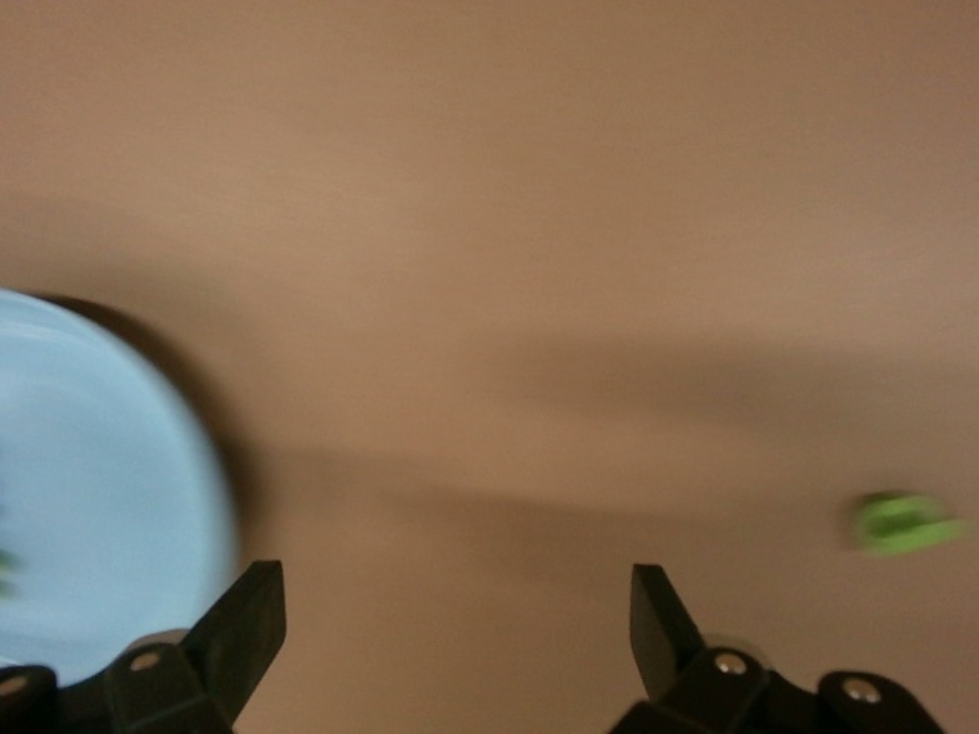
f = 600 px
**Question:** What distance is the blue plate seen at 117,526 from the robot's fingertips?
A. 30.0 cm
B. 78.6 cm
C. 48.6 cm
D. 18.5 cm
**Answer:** D. 18.5 cm

